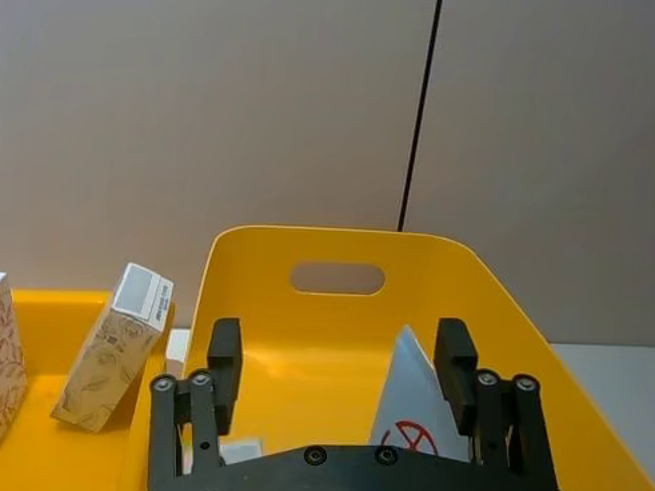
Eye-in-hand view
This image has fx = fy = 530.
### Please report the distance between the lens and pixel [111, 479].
326 millimetres or so.

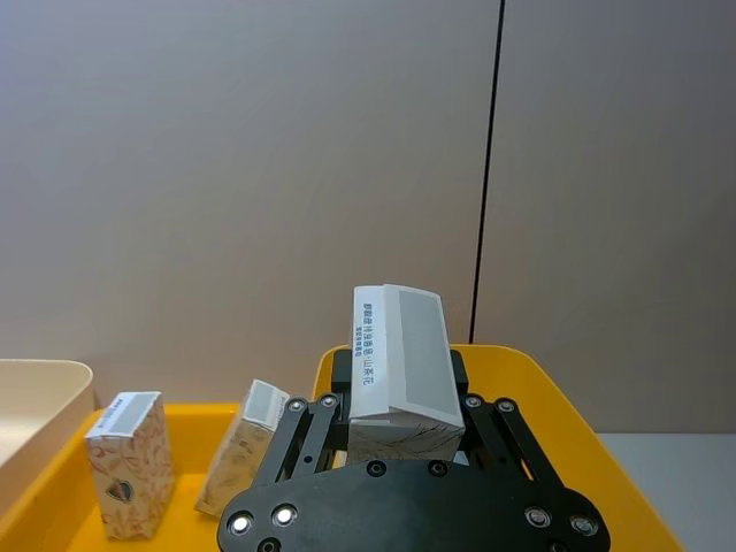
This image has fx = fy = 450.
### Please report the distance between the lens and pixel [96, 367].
483 millimetres or so.

